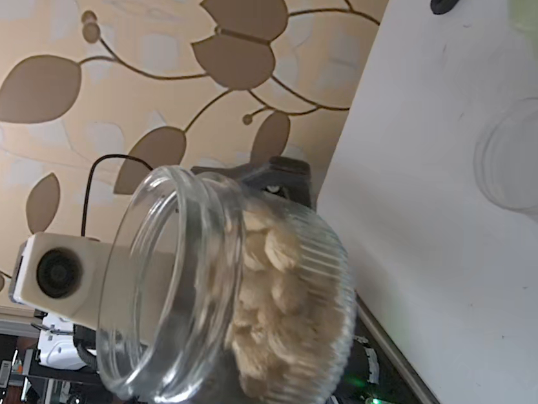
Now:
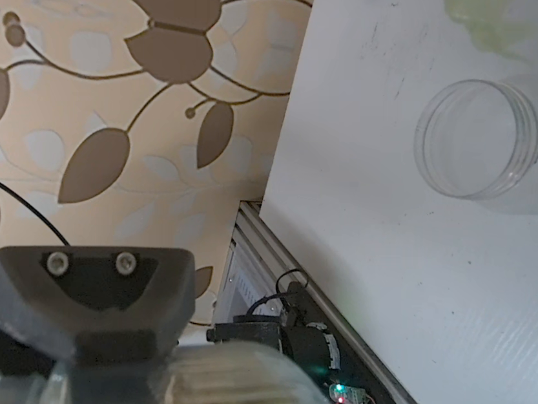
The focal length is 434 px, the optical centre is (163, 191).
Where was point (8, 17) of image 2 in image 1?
[86, 15]
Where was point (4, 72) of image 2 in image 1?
[78, 65]
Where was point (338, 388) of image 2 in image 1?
[374, 402]
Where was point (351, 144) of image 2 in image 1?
[409, 162]
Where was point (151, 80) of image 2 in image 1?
[213, 84]
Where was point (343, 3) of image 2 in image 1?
[414, 22]
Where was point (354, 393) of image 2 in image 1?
out of view
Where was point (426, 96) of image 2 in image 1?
[493, 119]
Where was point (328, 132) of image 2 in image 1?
[387, 148]
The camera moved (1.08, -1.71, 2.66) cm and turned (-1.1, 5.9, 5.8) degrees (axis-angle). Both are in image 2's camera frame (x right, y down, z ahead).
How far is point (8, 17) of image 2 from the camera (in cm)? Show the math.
Same point in image 1: (86, 15)
Lens distortion: small, but non-square pixels can throw off triangulation
Depth by eye ≈ 60.8 cm
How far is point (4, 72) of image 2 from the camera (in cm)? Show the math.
Same point in image 1: (78, 65)
Lens distortion: small, but non-square pixels can throw off triangulation
Depth by eye ≈ 63.5 cm
